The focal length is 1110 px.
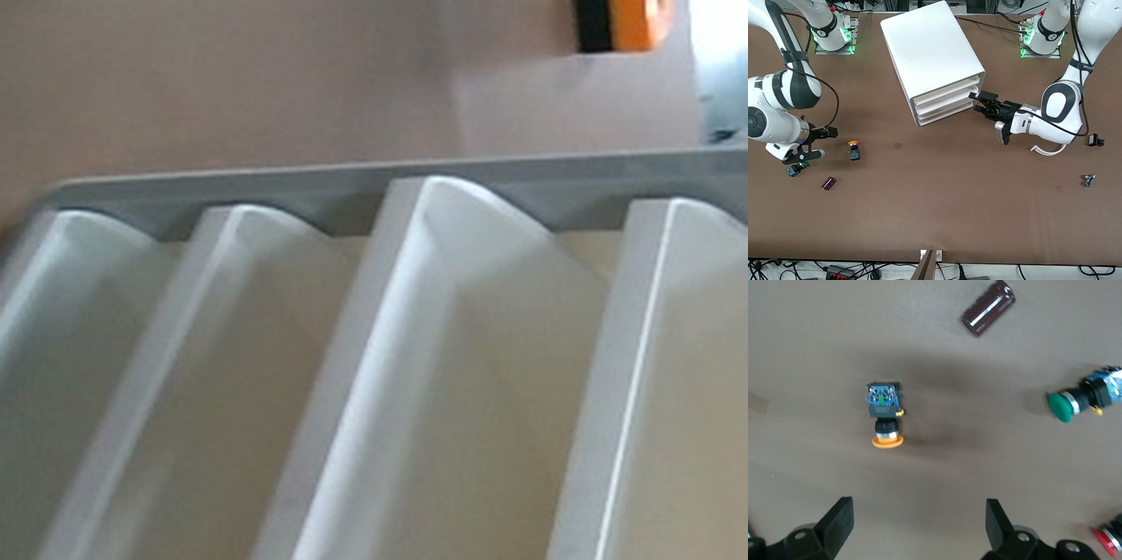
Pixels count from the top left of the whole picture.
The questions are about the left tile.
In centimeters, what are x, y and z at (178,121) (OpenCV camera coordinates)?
(-7.6, -6.1, 46.5)

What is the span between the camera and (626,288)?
270 mm

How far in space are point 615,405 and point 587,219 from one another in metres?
0.077

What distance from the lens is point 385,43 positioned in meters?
0.624

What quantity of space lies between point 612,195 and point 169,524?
0.493 ft

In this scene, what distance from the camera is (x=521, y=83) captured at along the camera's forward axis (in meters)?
0.807

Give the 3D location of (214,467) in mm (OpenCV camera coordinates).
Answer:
(-44, 53, 315)

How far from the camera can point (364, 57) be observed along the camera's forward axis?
1.981ft

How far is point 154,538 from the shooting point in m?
0.298

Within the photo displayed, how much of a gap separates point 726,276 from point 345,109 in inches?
12.82

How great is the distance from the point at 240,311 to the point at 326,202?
0.136ft

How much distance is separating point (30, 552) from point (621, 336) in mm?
204

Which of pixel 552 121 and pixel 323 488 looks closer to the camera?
pixel 323 488

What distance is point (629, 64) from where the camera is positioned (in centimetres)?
105.9

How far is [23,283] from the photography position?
0.367 m

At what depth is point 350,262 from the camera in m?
0.344

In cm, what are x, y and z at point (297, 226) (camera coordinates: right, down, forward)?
(-2.2, -1.5, 34.7)

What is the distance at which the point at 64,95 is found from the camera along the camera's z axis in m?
0.410
